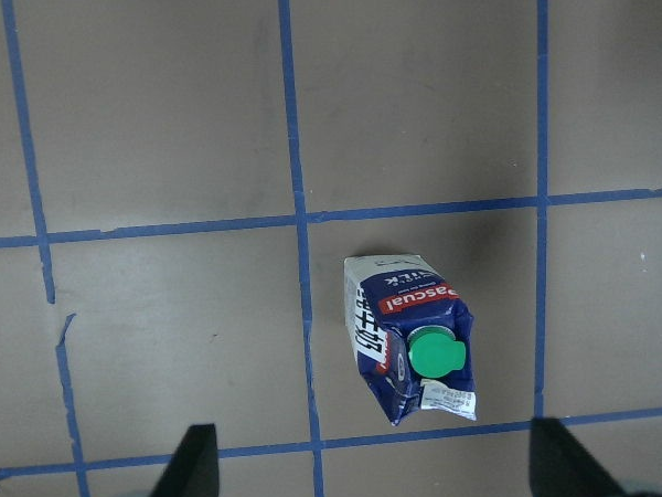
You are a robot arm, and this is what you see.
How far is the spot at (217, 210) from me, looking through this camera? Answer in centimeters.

48.7 cm

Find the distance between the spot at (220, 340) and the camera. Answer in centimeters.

51.2 cm

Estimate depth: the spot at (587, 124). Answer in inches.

19.2 in

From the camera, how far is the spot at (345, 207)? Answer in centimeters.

49.3 cm

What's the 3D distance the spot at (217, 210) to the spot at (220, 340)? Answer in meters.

0.131 m

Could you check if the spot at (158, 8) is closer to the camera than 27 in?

yes

